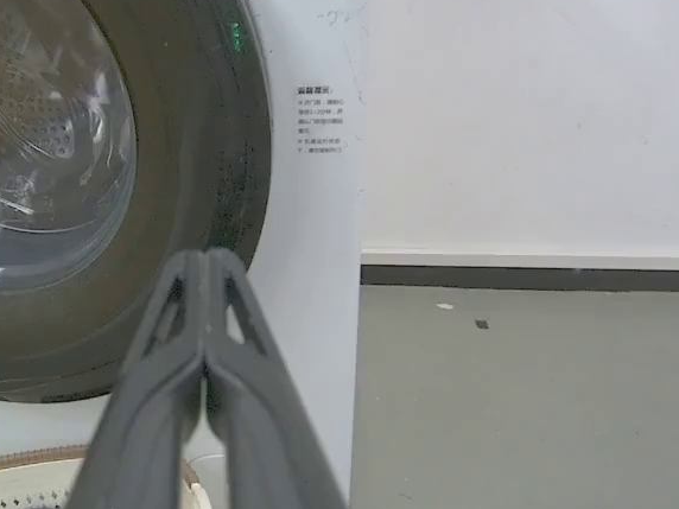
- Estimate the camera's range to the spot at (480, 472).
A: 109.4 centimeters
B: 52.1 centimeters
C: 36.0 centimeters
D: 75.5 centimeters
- D
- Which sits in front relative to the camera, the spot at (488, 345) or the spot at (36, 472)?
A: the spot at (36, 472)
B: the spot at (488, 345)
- A
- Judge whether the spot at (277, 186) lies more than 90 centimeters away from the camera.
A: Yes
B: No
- B
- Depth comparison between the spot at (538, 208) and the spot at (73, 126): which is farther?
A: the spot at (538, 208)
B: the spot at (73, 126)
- A
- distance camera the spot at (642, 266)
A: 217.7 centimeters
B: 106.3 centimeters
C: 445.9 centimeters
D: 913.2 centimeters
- B
